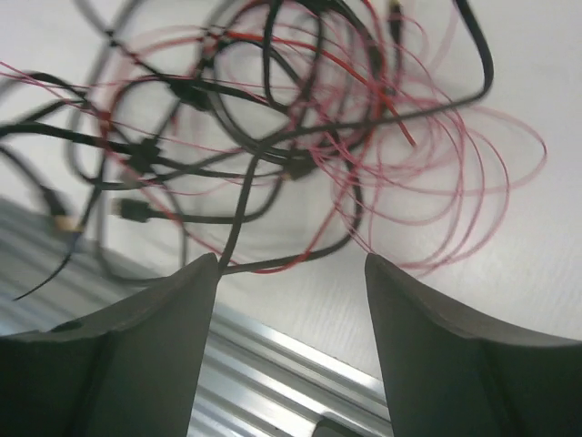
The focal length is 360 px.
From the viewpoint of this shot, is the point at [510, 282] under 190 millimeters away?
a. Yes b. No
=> b. No
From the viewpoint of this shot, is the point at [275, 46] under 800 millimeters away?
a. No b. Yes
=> b. Yes
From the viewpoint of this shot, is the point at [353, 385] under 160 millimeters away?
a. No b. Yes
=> a. No
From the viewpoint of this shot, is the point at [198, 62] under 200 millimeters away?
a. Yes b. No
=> b. No
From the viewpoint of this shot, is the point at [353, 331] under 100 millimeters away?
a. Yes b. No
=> b. No
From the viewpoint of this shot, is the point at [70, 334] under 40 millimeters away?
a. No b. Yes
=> a. No
